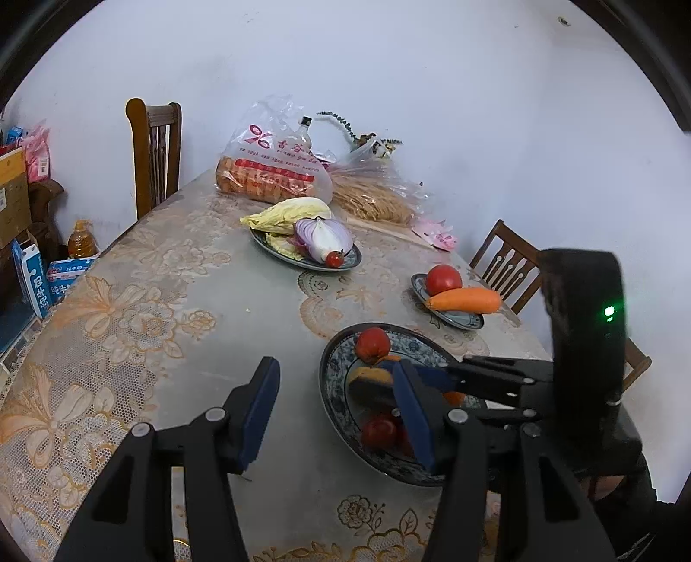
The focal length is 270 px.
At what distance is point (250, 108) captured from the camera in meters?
0.495

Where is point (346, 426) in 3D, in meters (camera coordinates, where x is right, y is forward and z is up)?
(0.008, 0.167, -0.091)

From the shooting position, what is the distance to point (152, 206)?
1.813ft

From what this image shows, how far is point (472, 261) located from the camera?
1.209 metres

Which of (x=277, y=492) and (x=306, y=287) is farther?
(x=306, y=287)

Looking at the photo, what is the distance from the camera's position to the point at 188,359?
0.177m

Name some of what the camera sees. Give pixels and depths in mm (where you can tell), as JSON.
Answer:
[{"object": "amber bottle", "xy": [81, 244]}, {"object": "fruit plate", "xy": [337, 401], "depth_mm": 186}]

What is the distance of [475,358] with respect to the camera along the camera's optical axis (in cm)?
16.8

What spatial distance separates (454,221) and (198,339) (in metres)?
1.515

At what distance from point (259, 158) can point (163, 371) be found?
1.575 ft

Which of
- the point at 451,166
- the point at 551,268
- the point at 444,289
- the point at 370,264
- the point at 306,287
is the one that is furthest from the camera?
the point at 451,166

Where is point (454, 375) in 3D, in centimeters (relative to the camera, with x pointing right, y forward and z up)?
(8.0, 15.8, -5.3)

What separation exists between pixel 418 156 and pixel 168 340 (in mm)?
1307

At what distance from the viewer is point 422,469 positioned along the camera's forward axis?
0.155 m

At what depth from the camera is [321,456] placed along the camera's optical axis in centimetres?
15.4

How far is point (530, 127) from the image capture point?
41.60 inches

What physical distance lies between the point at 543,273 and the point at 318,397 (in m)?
0.183

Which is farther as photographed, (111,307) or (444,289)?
(444,289)
